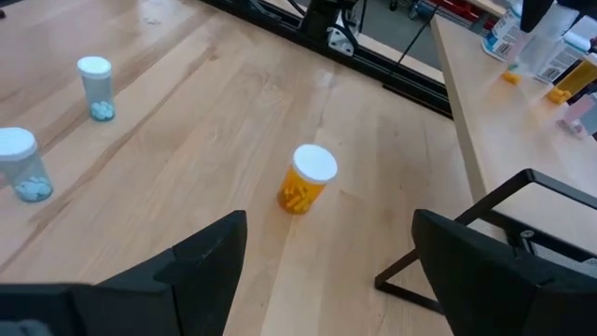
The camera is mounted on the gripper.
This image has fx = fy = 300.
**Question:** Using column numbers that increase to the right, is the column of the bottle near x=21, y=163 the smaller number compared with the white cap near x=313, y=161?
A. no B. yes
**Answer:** B.

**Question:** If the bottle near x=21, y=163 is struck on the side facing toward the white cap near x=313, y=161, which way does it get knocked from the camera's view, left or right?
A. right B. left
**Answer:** B.

